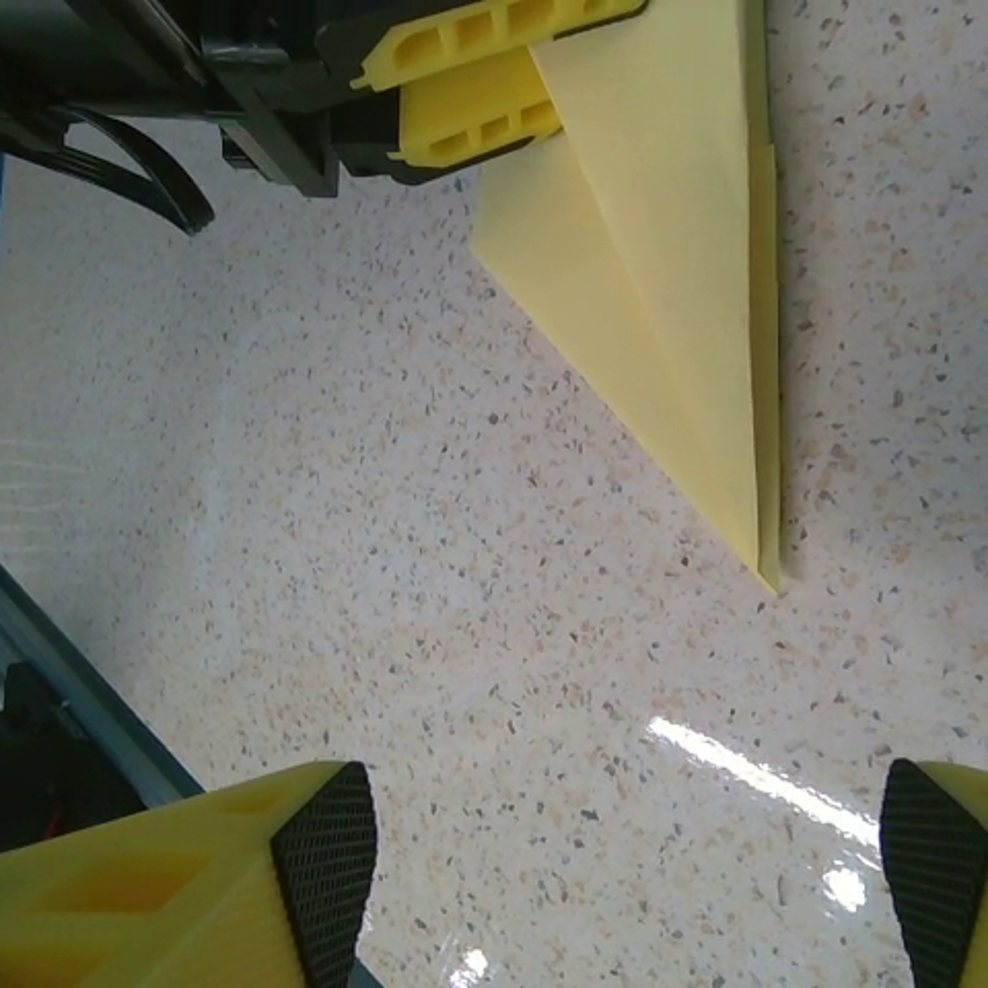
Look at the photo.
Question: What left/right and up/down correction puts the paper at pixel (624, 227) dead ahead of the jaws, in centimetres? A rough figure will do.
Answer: The move is 0 centimetres to the left and 5 centimetres up.

